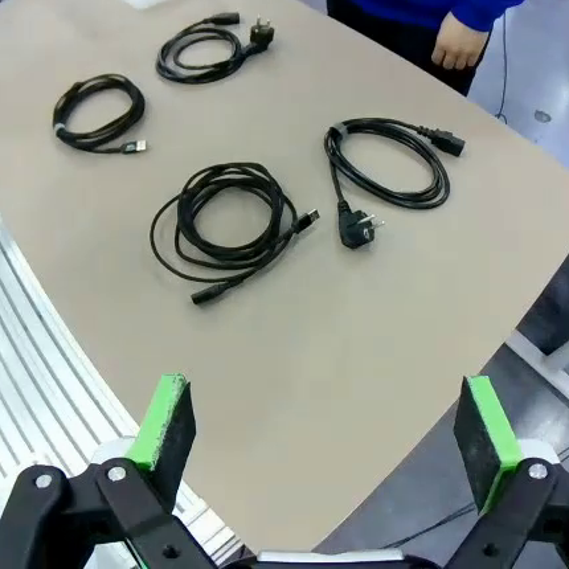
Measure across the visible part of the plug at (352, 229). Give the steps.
Actual span ≈ 4.2 cm
Opposite edges: (345, 245), (362, 211)
Span in pixels = √((362 - 345)² + (245 - 211)²) = 38 px
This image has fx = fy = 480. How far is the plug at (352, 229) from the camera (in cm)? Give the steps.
Depth = focal length × actual span / span in pixels = 480 × 4.2 / 38 = 53.1 cm
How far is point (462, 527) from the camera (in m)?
1.163
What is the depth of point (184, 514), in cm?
51.3
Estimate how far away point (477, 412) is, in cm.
12.2
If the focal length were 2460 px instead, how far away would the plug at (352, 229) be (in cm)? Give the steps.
Depth = focal length × actual span / span in pixels = 2460 × 4.2 / 38 = 271.9 cm
